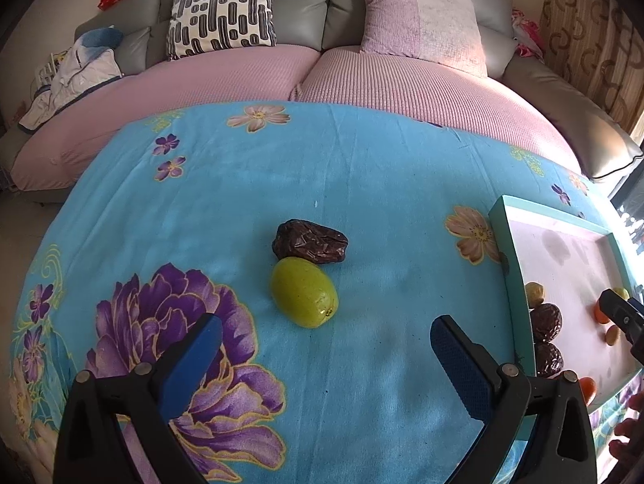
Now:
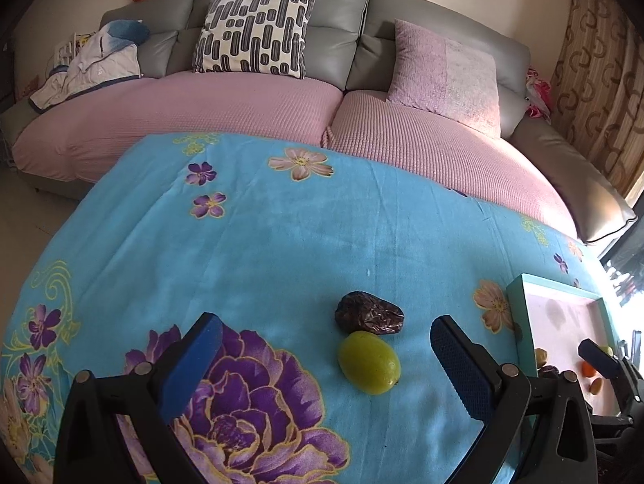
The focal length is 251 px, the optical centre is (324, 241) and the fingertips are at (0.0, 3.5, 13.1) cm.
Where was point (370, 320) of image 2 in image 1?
[302, 245]
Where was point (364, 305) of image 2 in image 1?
[295, 230]
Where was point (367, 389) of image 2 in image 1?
[299, 320]
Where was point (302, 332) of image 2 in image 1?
[242, 266]
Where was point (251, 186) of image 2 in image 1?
[208, 145]
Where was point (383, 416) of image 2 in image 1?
[325, 355]
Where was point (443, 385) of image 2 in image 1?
[401, 322]
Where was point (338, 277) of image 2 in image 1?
[283, 210]
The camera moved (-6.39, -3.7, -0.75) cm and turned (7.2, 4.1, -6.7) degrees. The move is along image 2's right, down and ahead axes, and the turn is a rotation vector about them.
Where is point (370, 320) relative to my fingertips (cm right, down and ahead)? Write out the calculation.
In image 1: (302, 245)
Lens distortion: small
Without the rotation = (302, 245) rotated by (-7.2, -4.1, 6.7) degrees = (281, 273)
Parallax in x = 281 - 370 = -89 px
Pixels from centre = 281 - 324 = -43 px
Depth = (focal length × move right - pixels from centre × move ahead) / parallax = (251 × (-6.39) - (-43) × (-0.75)) / (-89) = (-1603.89 - 32.25) / (-89) = -1636.14 / (-89) = 18.4 cm
Right of the camera ≈ 3.5 cm
Down from the camera ≈ 6.0 cm
From the fingertips = (right, down, depth) - fingertips = (3.5, 6.0, 18.4) - (0.0, 3.5, 13.1) = (3.5, 2.5, 5.3) cm
Between the fingers? no
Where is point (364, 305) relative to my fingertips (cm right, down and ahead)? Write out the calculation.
In image 1: (295, 230)
Lens distortion: small
Without the rotation = (295, 230) rotated by (-7.2, -4.1, 6.7) degrees = (276, 257)
Parallax in x = 276 - 364 = -88 px
Pixels from centre = 276 - 324 = -48 px
Depth = (focal length × move right - pixels from centre × move ahead) / parallax = (251 × (-6.39) - (-48) × (-0.75)) / (-88) = (-1603.89 - 36) / (-88) = -1639.89 / (-88) = 18.6 cm
Right of the camera ≈ 3.1 cm
Down from the camera ≈ 4.9 cm
From the fingertips = (right, down, depth) - fingertips = (3.1, 4.9, 18.6) - (0.0, 3.5, 13.1) = (3.1, 1.4, 5.5) cm
Between the fingers? no
